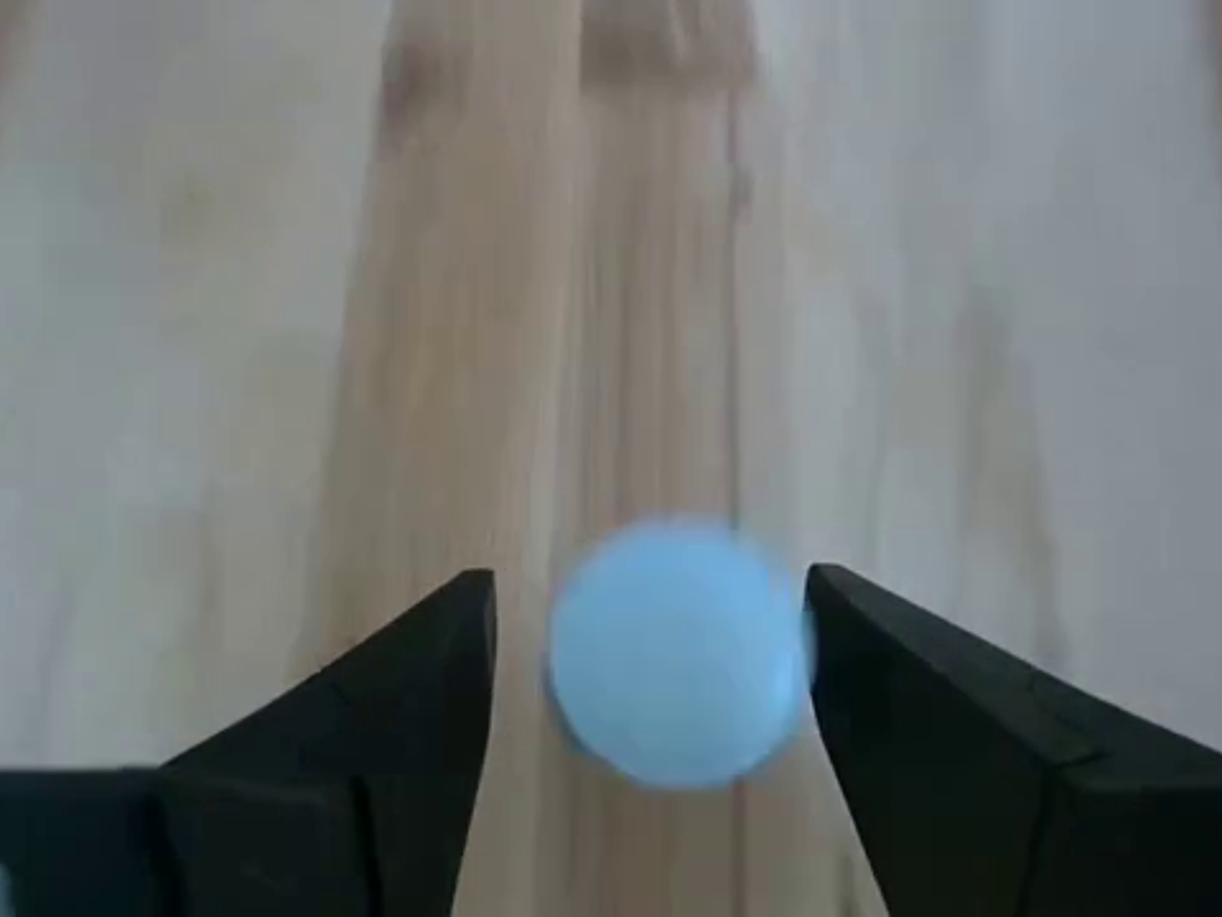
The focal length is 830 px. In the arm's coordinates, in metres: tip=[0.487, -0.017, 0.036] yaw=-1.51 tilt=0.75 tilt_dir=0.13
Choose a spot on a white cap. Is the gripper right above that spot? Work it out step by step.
White cap: pixel (678, 655)
Spot straight below the gripper: (655, 603)
Gap right in the picture: about 0.001 m
Gap up in the picture: about -0.011 m
Picture right, in the arm's axes = (cos(yaw), sin(yaw)) = (cos(-1.51), sin(-1.51)) = (0.061, -0.998)
Picture up, in the arm's axes = (-sin(yaw), cos(yaw)) = (0.998, 0.061)
Move = gap right * picture right + gap up * picture up = 0.001 * (0.061, -0.998) + (-0.011) * (0.998, 0.061) = (-0.011, -0.002) m
Goal = tip + move = (0.487, -0.017) + (-0.011, -0.002) = (0.476, -0.019) m
Length of the move = sqrt((-0.011)^2 + (-0.002)^2) = 0.011 m
Lined up (within 0.02 m)? 0.011 < 0.02, so yes
